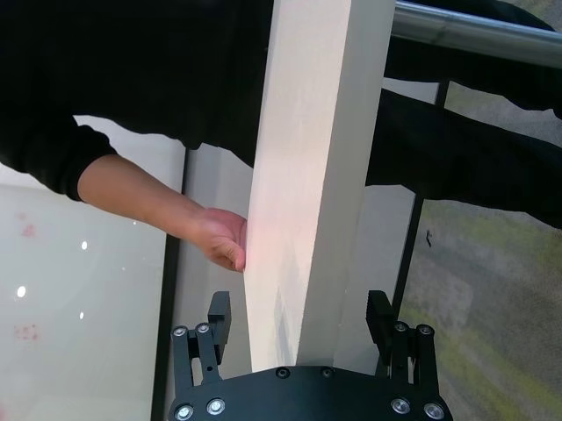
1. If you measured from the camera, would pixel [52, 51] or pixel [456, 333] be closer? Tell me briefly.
Going with pixel [52, 51].
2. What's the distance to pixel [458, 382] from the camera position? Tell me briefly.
Estimated at 1146 millimetres.
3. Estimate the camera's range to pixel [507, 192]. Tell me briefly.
638 millimetres from the camera.
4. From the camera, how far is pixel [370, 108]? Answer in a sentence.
I'd estimate 122 millimetres.
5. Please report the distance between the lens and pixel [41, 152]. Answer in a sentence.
I'd estimate 521 millimetres.
